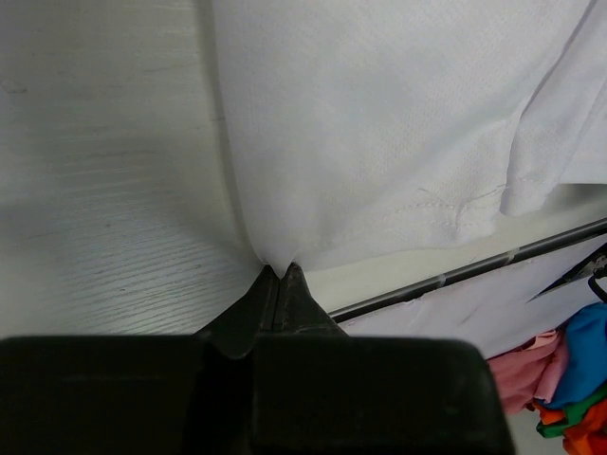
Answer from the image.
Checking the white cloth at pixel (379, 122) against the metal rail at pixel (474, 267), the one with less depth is the white cloth.
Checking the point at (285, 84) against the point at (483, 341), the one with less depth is the point at (285, 84).
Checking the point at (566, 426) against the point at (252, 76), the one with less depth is the point at (252, 76).
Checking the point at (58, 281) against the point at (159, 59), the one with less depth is the point at (159, 59).
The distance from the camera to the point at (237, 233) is 127 millimetres.
